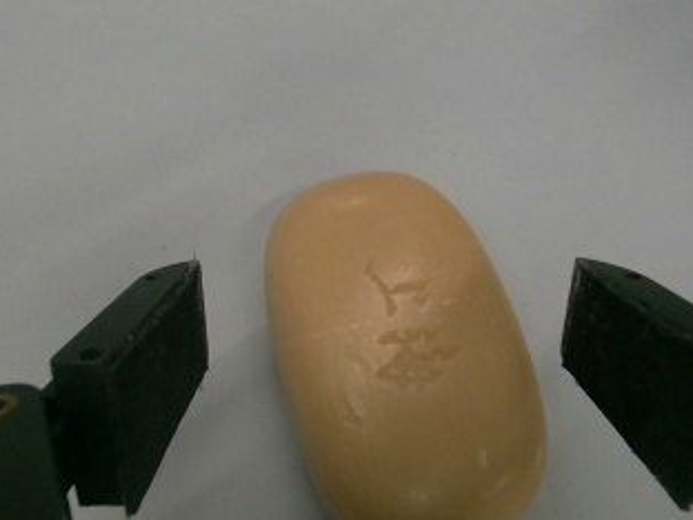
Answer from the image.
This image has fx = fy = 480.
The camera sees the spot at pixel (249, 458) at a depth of 4.6 in.
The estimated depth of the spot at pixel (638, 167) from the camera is 6.2 in.
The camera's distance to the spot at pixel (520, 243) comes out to 5.7 in.
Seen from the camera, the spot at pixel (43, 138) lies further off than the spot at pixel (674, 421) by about 3.1 in.
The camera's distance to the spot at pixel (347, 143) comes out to 6.2 in.
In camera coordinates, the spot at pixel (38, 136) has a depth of 5.9 in.
